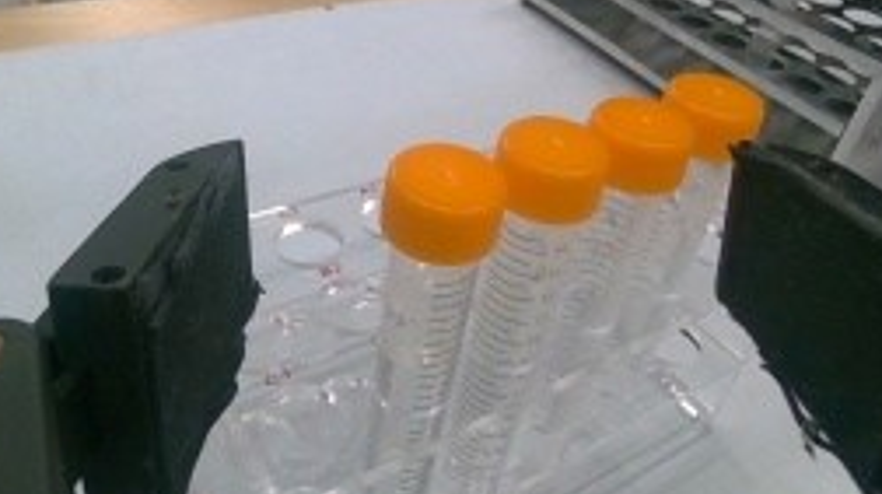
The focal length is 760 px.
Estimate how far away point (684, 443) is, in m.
0.24
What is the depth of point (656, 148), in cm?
14.4
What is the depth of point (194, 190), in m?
0.09
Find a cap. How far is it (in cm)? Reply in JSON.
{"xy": [442, 204], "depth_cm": 12.2}
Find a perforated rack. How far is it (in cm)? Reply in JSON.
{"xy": [876, 68], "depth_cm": 30.4}
